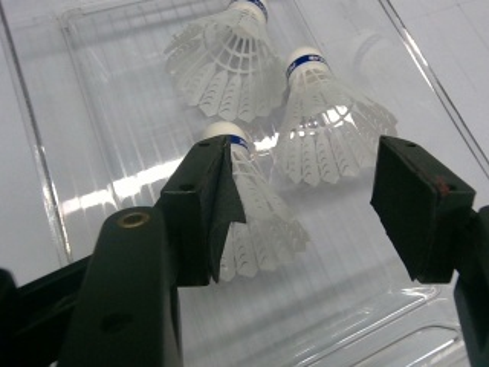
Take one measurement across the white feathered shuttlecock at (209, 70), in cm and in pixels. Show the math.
Actual size ≈ 6.1 cm
Endpoints: (174, 80), (274, 52)
Size in pixels = √((274 − 174)² + (80 − 52)²) = 104 px
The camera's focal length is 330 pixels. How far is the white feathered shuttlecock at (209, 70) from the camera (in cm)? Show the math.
Distance = focal length × actual size ÷ size in pixels = 330 × 6.1 ÷ 104 = 19.4 cm
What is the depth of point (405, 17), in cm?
24.9
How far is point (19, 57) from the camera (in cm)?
20.1
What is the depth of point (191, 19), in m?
0.224
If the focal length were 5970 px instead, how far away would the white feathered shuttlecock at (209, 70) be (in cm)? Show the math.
Distance = focal length × actual size ÷ size in pixels = 5970 × 6.1 ÷ 104 = 350.2 cm
